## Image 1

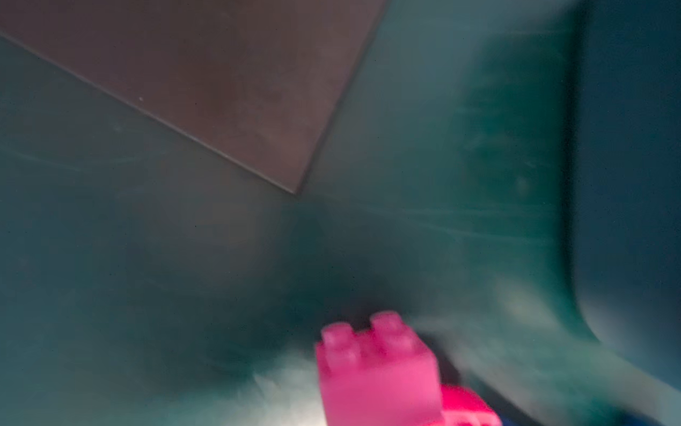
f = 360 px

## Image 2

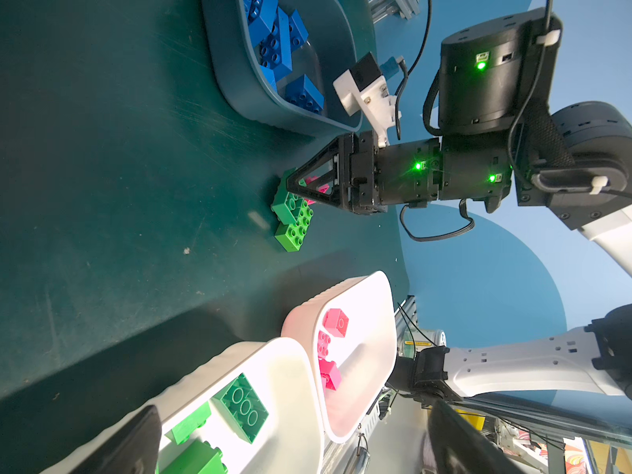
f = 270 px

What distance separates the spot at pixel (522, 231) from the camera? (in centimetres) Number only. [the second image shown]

65.5

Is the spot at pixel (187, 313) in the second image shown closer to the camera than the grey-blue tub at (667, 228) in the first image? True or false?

false

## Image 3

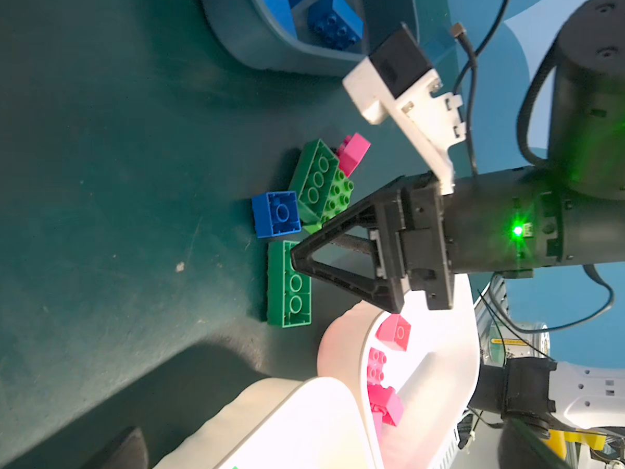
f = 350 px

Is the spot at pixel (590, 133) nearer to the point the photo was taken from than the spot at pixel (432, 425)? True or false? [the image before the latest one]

false

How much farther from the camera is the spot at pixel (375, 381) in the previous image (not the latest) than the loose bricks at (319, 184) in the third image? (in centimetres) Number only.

10.0

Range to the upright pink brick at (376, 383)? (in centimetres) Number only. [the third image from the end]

9.4

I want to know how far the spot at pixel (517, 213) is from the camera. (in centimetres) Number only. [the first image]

12.3

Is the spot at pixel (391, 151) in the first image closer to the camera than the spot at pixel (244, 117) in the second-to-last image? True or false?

true

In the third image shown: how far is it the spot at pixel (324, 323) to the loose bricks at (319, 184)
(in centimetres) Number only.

12.3

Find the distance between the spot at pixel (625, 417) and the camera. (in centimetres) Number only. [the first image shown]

13.2

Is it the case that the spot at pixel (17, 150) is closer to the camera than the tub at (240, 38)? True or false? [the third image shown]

true

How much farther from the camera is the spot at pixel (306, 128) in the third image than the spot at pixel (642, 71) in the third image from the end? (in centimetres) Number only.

24.6

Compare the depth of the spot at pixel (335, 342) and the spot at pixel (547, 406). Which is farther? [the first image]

spot at pixel (547, 406)

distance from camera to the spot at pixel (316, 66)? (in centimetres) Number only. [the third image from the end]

11.4

